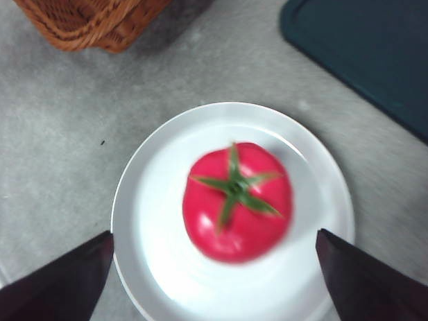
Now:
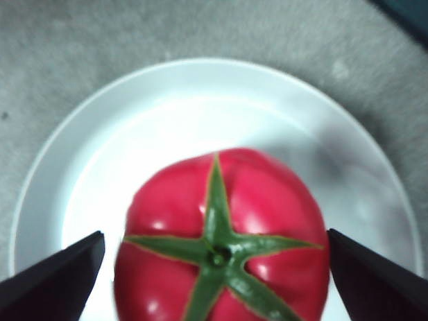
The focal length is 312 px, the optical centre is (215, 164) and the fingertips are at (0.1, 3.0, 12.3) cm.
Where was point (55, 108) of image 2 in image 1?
[134, 136]
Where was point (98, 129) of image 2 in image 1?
[162, 146]
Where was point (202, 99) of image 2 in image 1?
[223, 125]
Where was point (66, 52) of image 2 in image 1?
[141, 103]
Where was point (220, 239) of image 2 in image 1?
[236, 181]
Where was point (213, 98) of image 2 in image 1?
[229, 124]
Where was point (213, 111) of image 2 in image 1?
[229, 131]
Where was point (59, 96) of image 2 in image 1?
[137, 129]
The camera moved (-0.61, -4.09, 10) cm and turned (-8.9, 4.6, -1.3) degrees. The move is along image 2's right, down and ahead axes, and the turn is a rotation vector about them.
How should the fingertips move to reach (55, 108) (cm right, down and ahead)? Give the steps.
Match in image 1: (134, 136)
Lens distortion: small
With the camera's turn undone = (134, 136) rotated by (8.9, -4.6, 1.3) degrees = (105, 82)
Disparity in x = 105 - 55 = 50 px
Pixels from centre = 105 - 215 = -110 px
Depth = (focal length * move right - pixels from centre * move ahead) / disparity = (312 * (-0.61) - (-110) * 10) / 50 = (-190.32 - (-1100)) / 50 = 909.68 / 50 = 18.2 cm
Right of the camera = (x - centre x) * depth / focal length = (55 - 215) * 18.2 / 312 = -9.3 cm
Down from the camera = (y - centre y) * depth / focal length = (108 - 164) * 18.2 / 312 = -3.3 cm
Offset = (right, down, depth) - fingertips = (-9.3, -3.3, 18.2) - (0.1, 3.0, 12.3) = (-9.4, -6.3, 5.9) cm
Between the fingers? no
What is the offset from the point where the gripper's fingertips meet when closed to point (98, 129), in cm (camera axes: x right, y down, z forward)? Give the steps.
Match in image 1: (162, 146)
Lens distortion: small
With the camera's turn undone = (162, 146) rotated by (8.9, -4.6, 1.3) degrees = (135, 94)
Disparity in x = 135 - 98 = 37 px
Pixels from centre = 135 - 215 = -80 px
Depth = (focal length * move right - pixels from centre * move ahead) / disparity = (312 * (-0.61) - (-80) * 10) / 37 = (-190.32 - (-800)) / 37 = 609.68 / 37 = 16.5 cm
Right of the camera = (x - centre x) * depth / focal length = (98 - 215) * 16.5 / 312 = -6.2 cm
Down from the camera = (y - centre y) * depth / focal length = (129 - 164) * 16.5 / 312 = -1.9 cm
Offset = (right, down, depth) - fingertips = (-6.2, -1.9, 16.5) - (0.1, 3.0, 12.3) = (-6.3, -4.9, 4.2) cm
Between the fingers? no
